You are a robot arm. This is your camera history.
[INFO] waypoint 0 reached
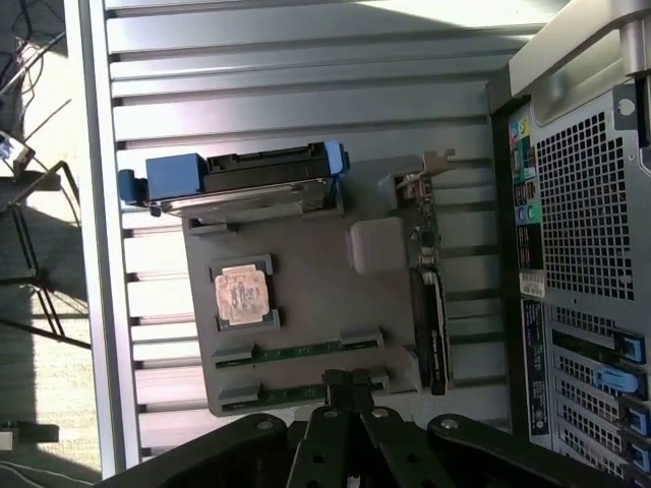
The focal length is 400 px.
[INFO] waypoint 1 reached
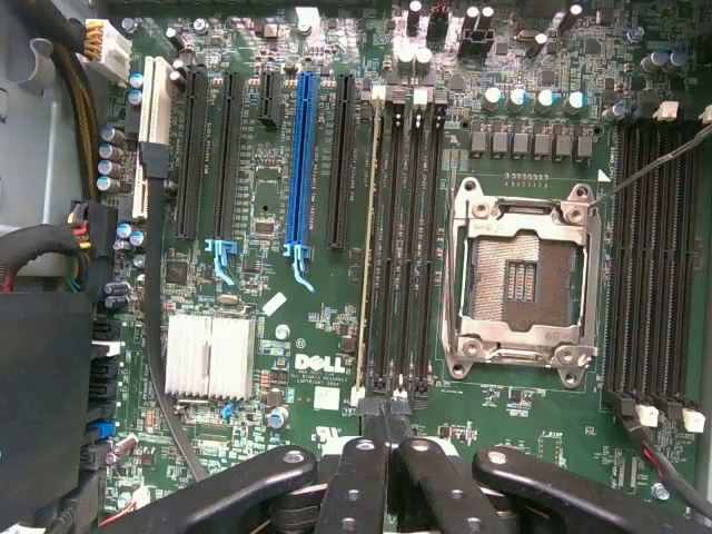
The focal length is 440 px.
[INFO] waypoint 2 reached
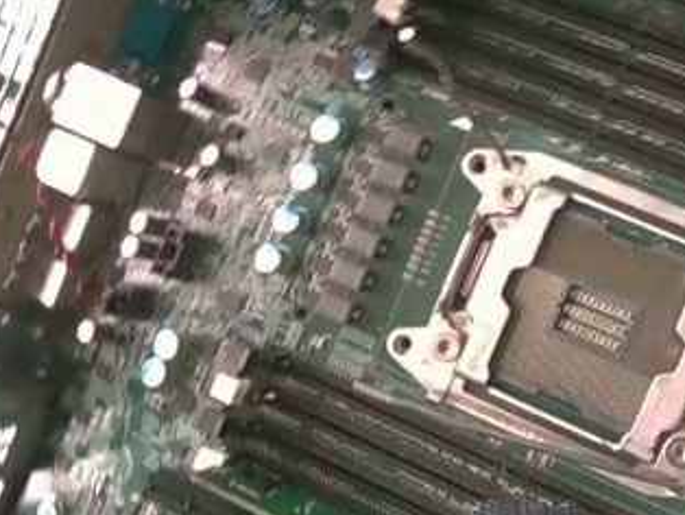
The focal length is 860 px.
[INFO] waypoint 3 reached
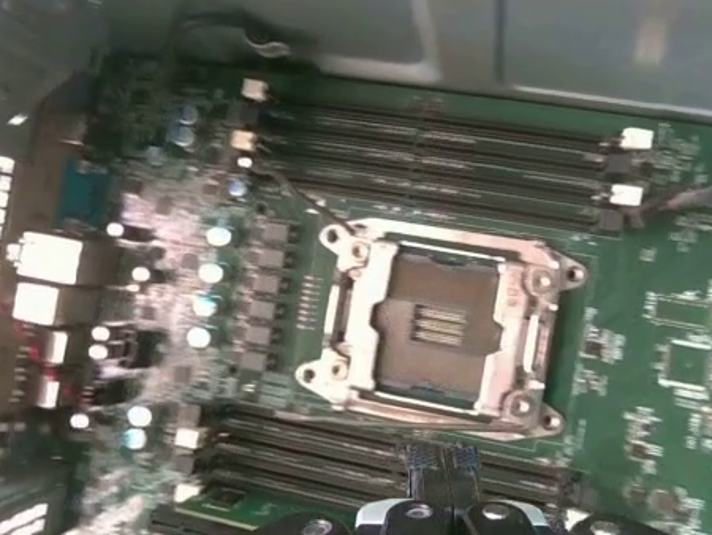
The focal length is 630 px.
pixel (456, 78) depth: 9.2in
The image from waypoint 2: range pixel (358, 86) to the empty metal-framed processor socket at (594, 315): 3.8in
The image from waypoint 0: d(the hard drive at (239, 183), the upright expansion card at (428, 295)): 6.1in
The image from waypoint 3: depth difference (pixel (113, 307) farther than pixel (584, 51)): 3.2in
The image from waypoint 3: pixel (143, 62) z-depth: 10.8in
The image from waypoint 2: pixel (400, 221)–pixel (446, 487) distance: 3.0in
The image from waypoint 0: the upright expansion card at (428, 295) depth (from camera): 11.1in
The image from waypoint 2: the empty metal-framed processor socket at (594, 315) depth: 9.0in
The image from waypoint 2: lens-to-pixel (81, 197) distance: 10.1in
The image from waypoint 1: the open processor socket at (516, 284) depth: 8.7in
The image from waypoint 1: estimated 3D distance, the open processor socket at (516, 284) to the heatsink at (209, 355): 6.4in
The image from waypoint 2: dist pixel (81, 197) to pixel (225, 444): 3.2in
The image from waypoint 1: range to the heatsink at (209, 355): 8.9in
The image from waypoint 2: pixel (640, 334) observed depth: 8.9in
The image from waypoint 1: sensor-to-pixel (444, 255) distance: 8.9in
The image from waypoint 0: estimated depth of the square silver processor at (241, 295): 13.3in
